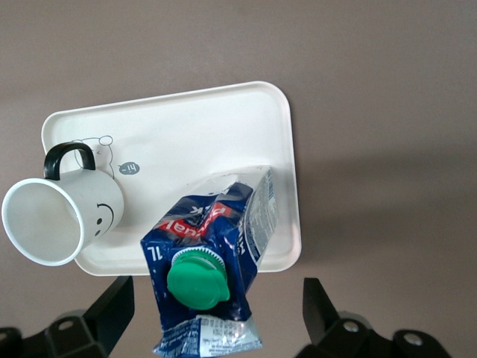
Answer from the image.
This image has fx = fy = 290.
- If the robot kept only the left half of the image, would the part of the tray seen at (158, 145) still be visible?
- yes
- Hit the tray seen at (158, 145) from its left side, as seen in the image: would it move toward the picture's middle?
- yes
